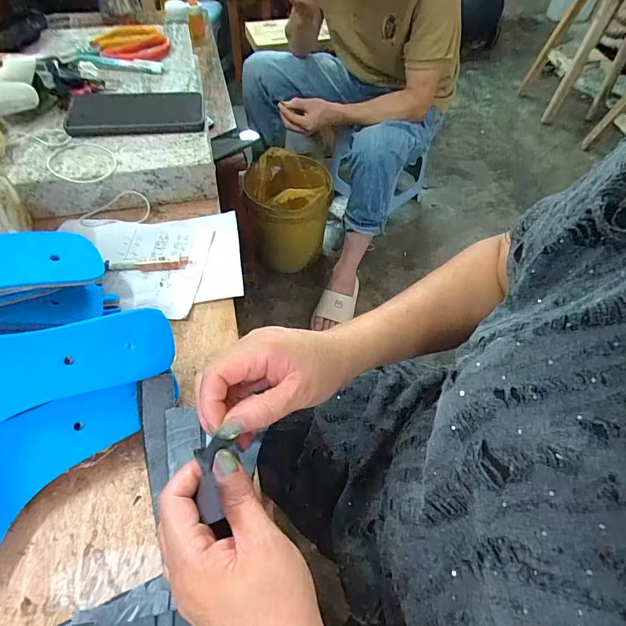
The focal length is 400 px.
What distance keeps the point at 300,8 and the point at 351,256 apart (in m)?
0.618

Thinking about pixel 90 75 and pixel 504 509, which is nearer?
pixel 504 509

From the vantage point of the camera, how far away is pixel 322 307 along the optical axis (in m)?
1.206

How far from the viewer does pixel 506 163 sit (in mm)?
1809

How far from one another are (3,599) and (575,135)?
7.977 feet

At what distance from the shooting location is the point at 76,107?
20.01 inches

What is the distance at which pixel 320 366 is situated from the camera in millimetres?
285

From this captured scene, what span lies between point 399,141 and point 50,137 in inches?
31.01

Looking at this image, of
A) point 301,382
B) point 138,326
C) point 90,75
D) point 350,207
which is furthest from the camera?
point 350,207

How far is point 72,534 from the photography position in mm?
295

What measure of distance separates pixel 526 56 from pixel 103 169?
2.676 metres

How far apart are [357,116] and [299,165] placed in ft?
0.933

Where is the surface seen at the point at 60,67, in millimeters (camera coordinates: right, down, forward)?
(-331, -322, 521)

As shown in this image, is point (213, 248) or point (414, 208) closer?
point (213, 248)

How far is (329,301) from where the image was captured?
47.50 inches

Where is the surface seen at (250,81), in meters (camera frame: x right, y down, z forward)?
(-0.180, -0.663, 1.136)

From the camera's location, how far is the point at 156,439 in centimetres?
32.0

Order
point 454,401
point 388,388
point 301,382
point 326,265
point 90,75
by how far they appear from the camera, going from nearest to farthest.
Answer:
point 454,401 → point 301,382 → point 388,388 → point 90,75 → point 326,265

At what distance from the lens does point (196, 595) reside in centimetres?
21.0

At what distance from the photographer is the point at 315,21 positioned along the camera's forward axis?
105.1 cm

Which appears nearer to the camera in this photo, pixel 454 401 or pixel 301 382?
pixel 454 401

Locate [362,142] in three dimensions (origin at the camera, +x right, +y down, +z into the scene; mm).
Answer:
(120, -416, 968)

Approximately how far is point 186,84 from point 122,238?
266 millimetres
